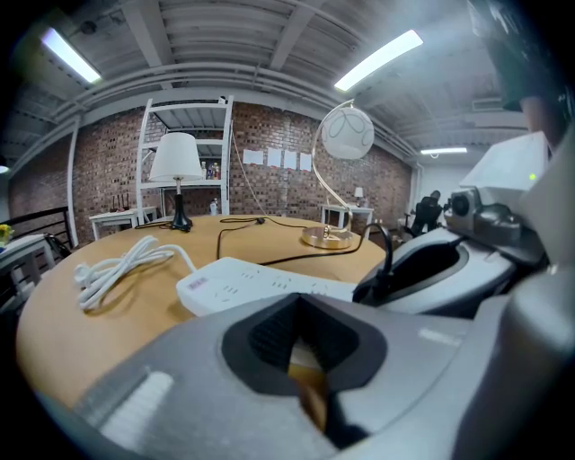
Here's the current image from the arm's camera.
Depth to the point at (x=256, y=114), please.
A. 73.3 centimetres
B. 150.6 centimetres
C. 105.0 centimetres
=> B
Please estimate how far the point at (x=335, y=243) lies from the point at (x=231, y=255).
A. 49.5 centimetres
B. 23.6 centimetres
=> B
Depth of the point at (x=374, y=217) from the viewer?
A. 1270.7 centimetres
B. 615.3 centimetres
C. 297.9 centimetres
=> C
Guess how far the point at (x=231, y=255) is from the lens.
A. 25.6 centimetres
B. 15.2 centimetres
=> A
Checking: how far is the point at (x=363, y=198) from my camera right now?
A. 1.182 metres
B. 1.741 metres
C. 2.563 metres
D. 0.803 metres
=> C
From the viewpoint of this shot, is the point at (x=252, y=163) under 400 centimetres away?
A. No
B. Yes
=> B
